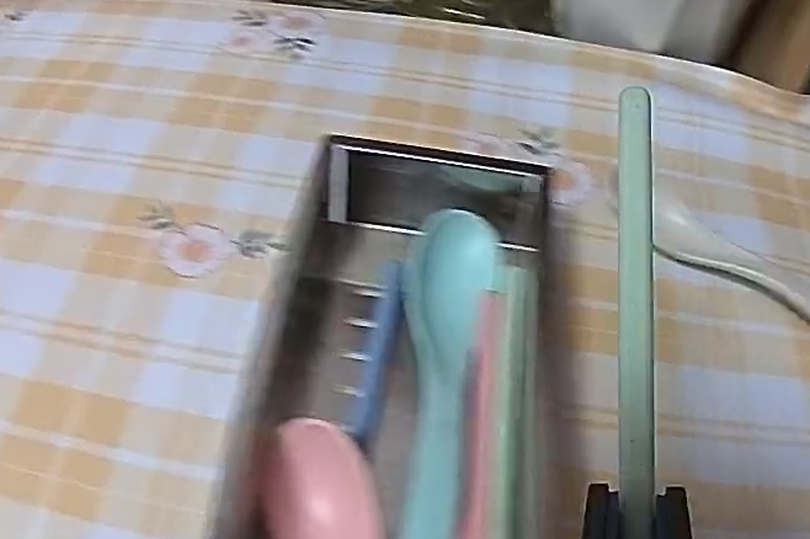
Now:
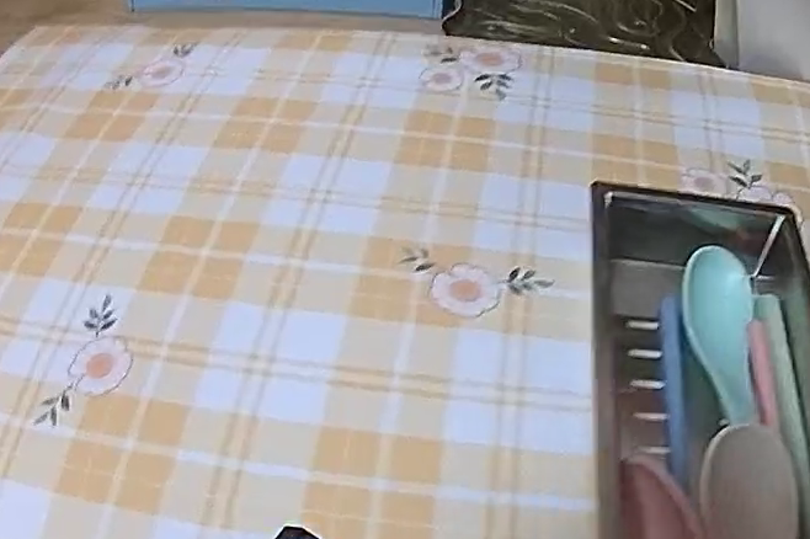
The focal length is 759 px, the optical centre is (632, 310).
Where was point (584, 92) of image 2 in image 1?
[383, 56]
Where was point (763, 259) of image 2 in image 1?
[525, 226]
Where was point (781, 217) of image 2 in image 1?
[537, 177]
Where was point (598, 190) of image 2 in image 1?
[328, 142]
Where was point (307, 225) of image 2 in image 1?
[68, 182]
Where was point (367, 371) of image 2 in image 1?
[80, 326]
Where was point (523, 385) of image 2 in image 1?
[224, 350]
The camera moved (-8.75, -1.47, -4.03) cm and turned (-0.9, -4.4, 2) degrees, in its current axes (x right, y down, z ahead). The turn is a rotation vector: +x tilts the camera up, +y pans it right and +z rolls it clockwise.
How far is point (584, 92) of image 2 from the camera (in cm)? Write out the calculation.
Match in image 1: (383, 56)
Lens distortion: too large to triangulate
Depth by eye ≈ 45.2 cm
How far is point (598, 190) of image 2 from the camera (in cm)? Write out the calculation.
Match in image 1: (328, 142)
Lens distortion: too large to triangulate
Depth by eye ≈ 33.0 cm
